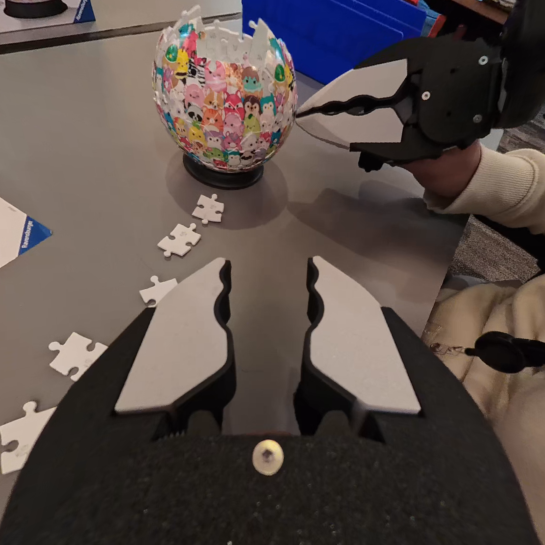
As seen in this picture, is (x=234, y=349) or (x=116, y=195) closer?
(x=234, y=349)

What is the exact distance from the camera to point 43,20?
368 mm

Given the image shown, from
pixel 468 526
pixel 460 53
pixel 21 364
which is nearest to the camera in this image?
pixel 468 526

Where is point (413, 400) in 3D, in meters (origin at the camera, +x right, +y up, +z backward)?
(0.034, -0.031, -0.062)

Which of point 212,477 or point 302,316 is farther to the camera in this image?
point 302,316

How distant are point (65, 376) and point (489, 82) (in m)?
0.362

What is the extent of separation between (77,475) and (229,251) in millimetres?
199

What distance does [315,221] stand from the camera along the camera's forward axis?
283 millimetres

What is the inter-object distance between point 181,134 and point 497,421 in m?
0.345

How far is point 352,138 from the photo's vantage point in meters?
0.223

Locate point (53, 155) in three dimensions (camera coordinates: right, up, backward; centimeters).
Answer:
(-21.6, 11.5, -25.4)

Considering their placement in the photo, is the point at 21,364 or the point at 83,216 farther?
the point at 83,216

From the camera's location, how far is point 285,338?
20.5cm

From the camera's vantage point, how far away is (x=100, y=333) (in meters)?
0.178

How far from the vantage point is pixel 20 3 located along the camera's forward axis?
0.342m

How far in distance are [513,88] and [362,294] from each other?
0.177 metres

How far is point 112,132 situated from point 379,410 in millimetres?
361

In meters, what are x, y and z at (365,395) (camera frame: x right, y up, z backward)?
(0.023, -0.031, -0.063)

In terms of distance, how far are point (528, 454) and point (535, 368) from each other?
6.8cm

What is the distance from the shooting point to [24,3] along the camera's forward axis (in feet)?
1.129

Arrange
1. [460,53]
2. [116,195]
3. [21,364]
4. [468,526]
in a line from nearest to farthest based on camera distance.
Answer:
[468,526] < [21,364] < [460,53] < [116,195]

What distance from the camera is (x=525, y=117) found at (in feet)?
0.629

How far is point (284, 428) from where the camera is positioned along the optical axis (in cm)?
17.2
